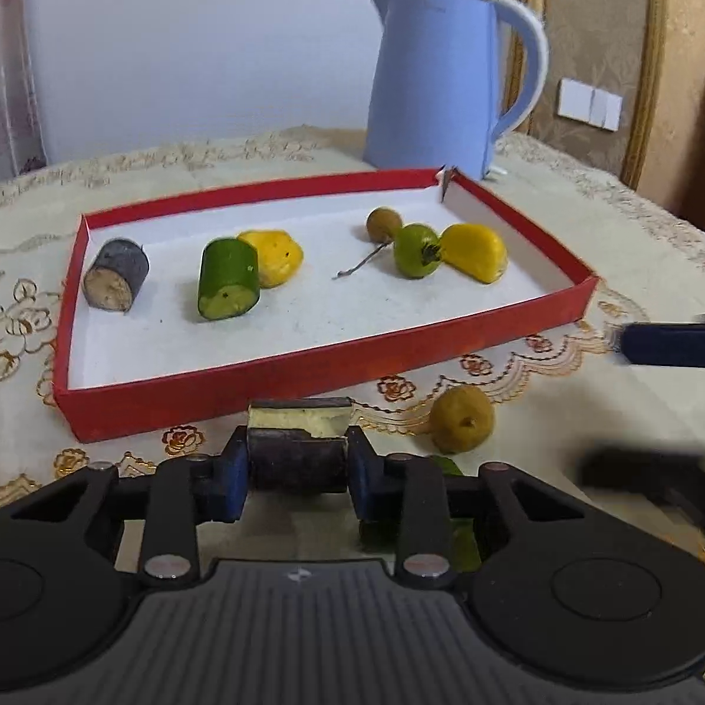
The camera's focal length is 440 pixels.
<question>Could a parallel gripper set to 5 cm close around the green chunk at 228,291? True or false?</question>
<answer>True.</answer>
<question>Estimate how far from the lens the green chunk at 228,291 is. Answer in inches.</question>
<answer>Roughly 8.9 in from the viewpoint.</answer>
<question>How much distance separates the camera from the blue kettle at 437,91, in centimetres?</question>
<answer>The camera is 40.2 cm from the blue kettle at 437,91.</answer>
